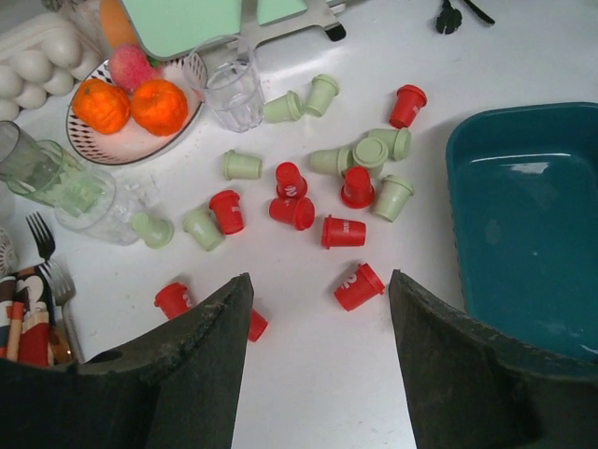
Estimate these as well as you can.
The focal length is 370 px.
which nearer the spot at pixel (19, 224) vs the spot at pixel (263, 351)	spot at pixel (263, 351)
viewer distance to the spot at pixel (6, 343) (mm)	391
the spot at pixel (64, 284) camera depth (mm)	437
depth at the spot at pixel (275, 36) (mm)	490
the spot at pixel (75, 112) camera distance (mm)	477
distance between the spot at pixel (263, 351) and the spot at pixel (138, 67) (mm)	394
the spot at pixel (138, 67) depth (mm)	479
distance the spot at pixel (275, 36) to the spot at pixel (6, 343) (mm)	486
